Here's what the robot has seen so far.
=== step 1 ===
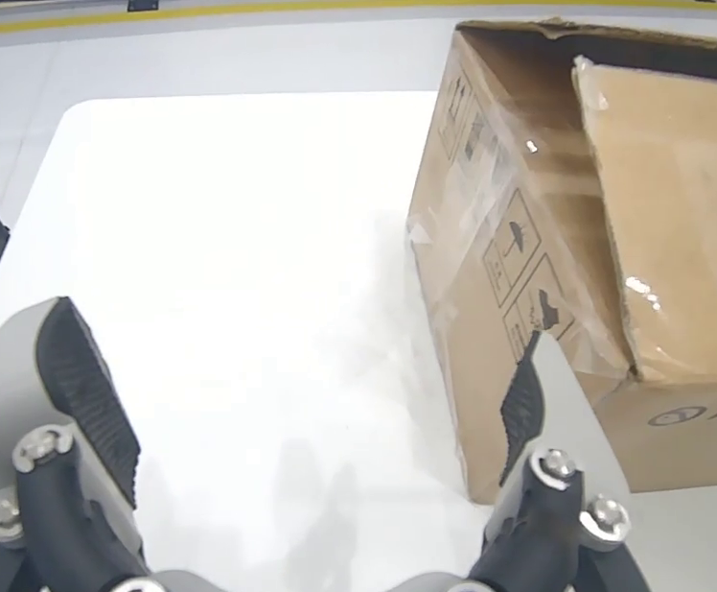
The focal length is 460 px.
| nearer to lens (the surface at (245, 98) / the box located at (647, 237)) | box located at (647, 237) |
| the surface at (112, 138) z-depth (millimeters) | 444 |
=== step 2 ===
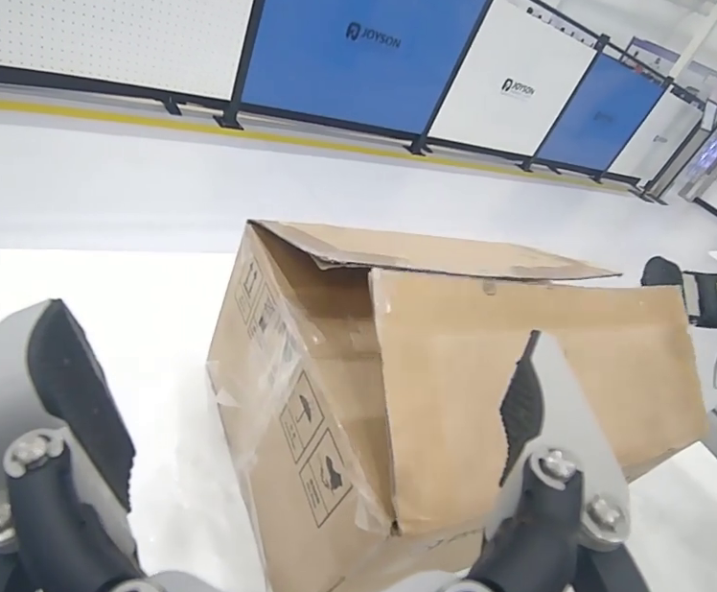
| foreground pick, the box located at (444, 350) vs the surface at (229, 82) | box located at (444, 350) |
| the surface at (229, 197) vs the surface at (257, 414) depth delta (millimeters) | 1612 |
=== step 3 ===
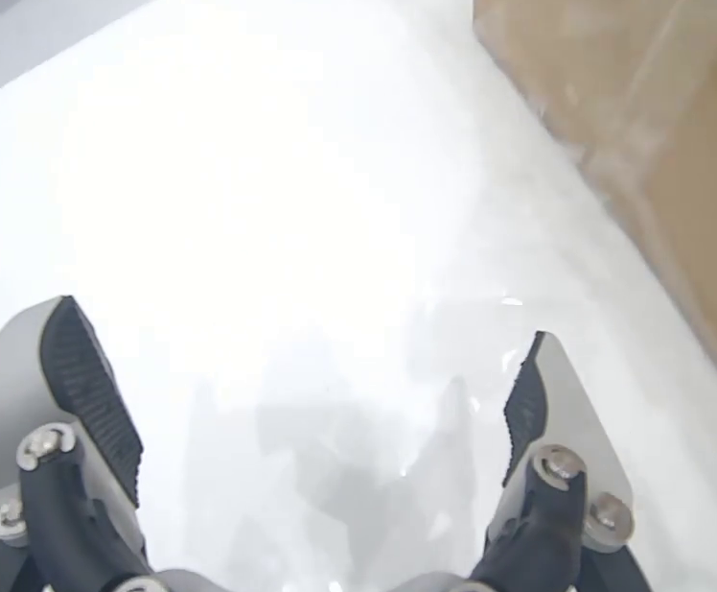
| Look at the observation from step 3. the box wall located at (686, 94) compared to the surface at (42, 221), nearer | box wall located at (686, 94) |
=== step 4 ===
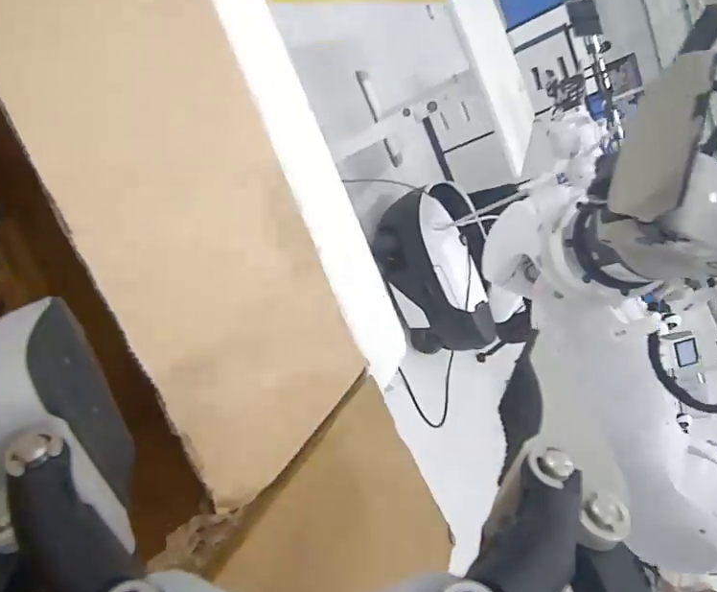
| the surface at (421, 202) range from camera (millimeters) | 1907 |
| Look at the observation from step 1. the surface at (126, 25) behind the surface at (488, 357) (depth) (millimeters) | 1642 |
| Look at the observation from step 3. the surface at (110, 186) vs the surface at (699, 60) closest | surface at (699, 60) |
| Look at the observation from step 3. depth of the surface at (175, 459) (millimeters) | 202 |
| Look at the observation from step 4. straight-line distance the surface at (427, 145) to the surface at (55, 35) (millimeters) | 3089 |
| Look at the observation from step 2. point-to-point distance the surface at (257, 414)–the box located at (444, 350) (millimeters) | 140 |
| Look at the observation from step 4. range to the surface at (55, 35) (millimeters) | 137 |
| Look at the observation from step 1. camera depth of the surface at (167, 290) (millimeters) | 343 |
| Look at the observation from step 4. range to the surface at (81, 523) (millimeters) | 61 |
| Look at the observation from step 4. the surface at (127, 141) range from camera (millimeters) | 154 |
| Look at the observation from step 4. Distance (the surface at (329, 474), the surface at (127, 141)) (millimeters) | 162 |
